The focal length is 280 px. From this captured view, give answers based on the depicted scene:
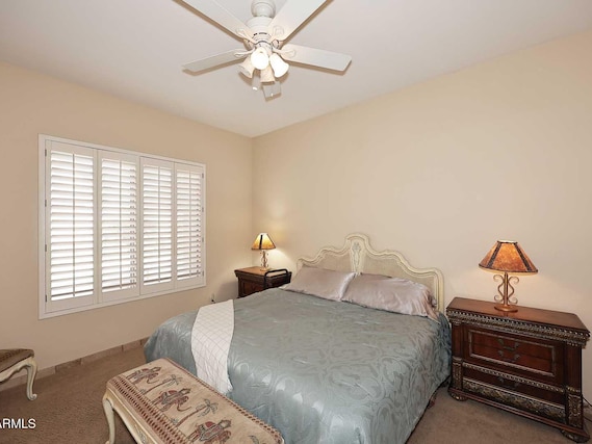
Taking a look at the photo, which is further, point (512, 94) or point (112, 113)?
point (112, 113)

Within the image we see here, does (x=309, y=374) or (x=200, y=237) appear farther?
(x=200, y=237)

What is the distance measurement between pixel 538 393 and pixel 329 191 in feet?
8.60

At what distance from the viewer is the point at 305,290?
311 cm

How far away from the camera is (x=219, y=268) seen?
4.17 meters

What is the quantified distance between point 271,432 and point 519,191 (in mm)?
2589

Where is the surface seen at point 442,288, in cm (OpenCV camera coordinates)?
(142, 64, 277)

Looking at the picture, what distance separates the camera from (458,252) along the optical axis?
107 inches

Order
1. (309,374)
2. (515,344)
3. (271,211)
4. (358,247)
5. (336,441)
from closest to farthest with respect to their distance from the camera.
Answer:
(336,441)
(309,374)
(515,344)
(358,247)
(271,211)

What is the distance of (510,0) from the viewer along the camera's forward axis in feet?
5.99

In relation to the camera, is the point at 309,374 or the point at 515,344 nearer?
the point at 309,374

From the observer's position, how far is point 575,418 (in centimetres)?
187

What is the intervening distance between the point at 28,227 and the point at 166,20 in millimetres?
2207

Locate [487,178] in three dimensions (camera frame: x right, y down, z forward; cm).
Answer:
(171, -39, 256)

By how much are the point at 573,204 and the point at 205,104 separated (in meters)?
3.60

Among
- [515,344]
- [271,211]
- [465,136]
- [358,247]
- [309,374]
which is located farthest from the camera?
[271,211]

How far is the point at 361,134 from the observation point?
3359mm

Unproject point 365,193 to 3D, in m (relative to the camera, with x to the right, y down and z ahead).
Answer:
(0.81, -0.33, 3.34)

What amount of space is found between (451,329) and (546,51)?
240 centimetres

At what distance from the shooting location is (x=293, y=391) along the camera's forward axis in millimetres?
1442

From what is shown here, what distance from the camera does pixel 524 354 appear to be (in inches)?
81.9

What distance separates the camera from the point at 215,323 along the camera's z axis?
2195 mm

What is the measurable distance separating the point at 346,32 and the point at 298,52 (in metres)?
0.56
